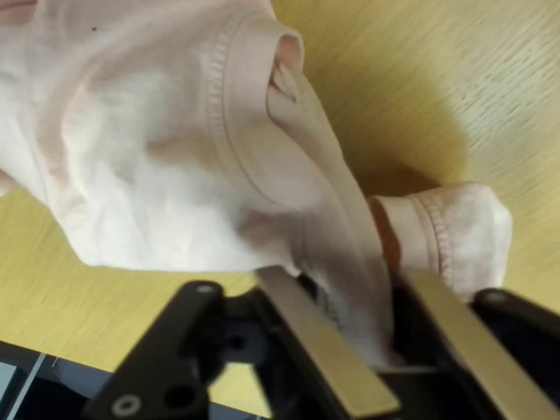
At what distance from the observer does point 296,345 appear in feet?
0.305

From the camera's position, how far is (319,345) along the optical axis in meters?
0.093

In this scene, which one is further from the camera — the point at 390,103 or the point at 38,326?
the point at 38,326

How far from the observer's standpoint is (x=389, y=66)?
206 millimetres

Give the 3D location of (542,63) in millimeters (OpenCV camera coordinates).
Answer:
(123, -69, 205)

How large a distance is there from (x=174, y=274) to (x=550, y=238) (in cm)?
26.5

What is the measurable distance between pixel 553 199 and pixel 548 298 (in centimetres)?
11.3

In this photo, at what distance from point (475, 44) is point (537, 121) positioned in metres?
0.060

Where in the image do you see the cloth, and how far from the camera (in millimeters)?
[154, 146], 136 millimeters

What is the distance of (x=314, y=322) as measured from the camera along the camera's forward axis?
10.2 centimetres

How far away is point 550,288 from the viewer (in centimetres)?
32.9

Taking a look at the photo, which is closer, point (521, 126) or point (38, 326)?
point (521, 126)

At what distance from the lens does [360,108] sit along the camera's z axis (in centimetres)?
22.3

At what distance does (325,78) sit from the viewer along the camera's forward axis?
21.2 centimetres

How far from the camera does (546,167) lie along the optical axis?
24.9 cm

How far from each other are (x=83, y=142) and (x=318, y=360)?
105 millimetres

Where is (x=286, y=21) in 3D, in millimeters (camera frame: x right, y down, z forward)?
(3, -84, 192)
